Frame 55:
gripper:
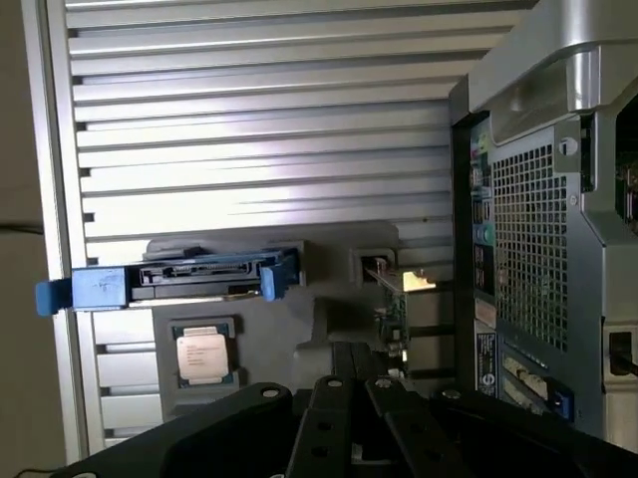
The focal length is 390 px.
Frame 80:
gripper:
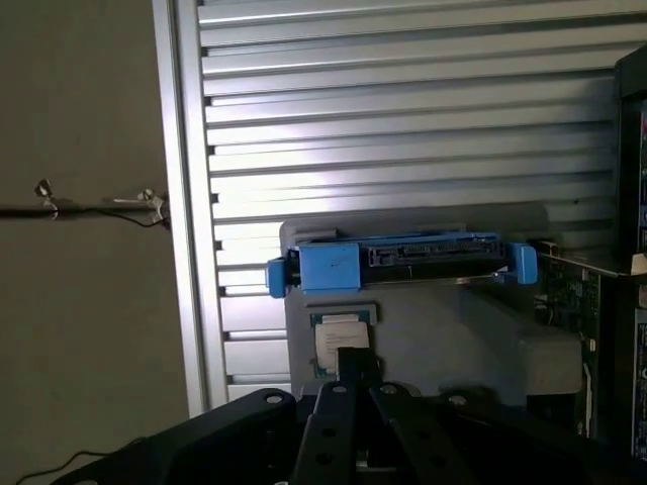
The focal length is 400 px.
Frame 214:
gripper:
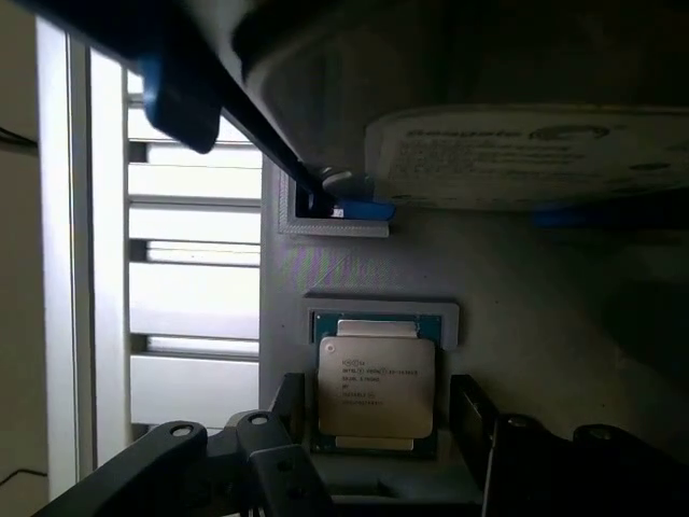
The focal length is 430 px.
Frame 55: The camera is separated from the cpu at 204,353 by 32 cm.
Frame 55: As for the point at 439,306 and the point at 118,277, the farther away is the point at 439,306.
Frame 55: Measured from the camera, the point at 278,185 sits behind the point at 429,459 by 26 cm.
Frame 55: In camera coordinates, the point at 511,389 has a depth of 30 cm.
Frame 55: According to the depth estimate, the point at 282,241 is 33 cm from the camera.
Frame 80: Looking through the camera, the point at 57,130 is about 117 cm away.
